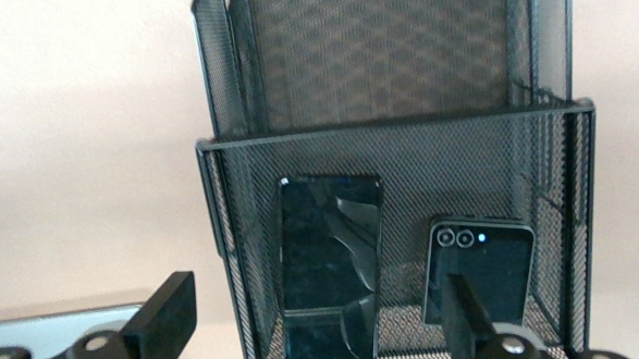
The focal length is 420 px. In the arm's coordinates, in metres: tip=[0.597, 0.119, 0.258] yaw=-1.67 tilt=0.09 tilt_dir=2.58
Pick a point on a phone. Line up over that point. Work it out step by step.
Phone: at (332, 213)
Where the gripper would land: (341, 181)
Error right in the picture ~ -0.006 m
Error up in the picture ~ -0.024 m
Picture right, in the arm's axes = (cos(yaw), sin(yaw)) = (cos(-1.67), sin(-1.67)) = (-0.099, -0.995)
Picture up, in the arm's axes = (-sin(yaw), cos(yaw)) = (0.995, -0.099)
Move = error right * picture right + error up * picture up = -0.006 * (-0.099, -0.995) + (-0.024) * (0.995, -0.099) = (-0.023, 0.008) m
Target = tip + move = (0.597, 0.119) + (-0.023, 0.008) = (0.574, 0.127) m
Length of the move = sqrt((-0.023)**2 + 0.008**2) = 0.024 m
Lined up before the move (within 0.02 m)? 0.024 >= 0.02, so no
